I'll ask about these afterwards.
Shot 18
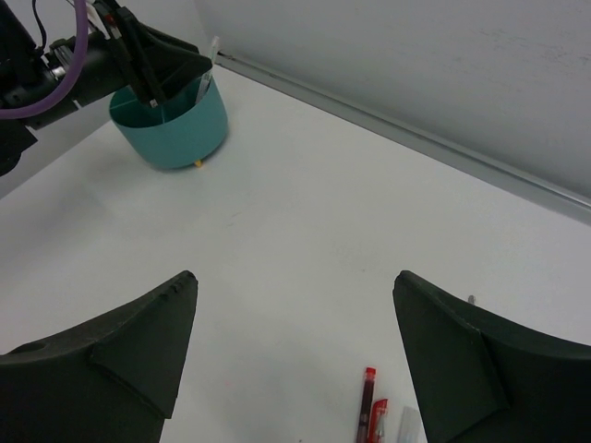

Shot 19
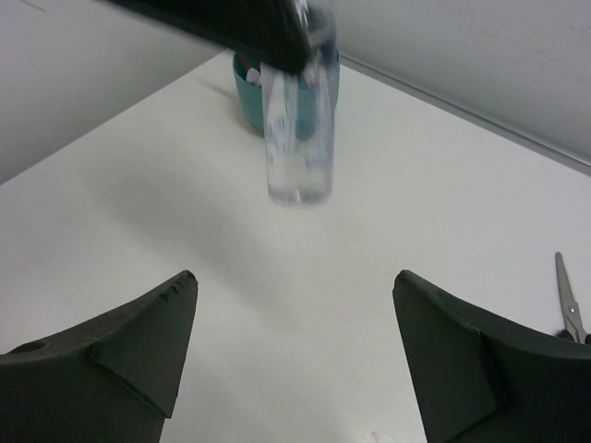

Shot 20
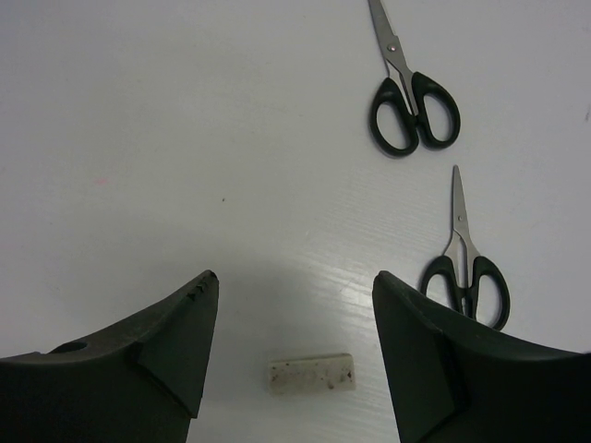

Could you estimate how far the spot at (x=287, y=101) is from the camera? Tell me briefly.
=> About 10.6 inches.
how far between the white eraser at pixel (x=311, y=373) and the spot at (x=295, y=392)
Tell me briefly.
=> Approximately 0.6 inches.
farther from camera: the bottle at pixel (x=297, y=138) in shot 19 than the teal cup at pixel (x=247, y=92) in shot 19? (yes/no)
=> No
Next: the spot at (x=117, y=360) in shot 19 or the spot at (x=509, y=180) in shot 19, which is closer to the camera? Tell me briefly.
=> The spot at (x=117, y=360) in shot 19 is closer to the camera.
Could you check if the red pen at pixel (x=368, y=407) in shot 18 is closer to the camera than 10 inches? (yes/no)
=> No
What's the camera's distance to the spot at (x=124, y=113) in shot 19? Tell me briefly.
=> 23.4 inches or so.
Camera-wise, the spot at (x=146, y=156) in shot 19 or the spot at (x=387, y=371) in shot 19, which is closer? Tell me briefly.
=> The spot at (x=387, y=371) in shot 19, by the look of it.
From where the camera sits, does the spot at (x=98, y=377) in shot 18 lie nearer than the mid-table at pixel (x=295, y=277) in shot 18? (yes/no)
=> Yes
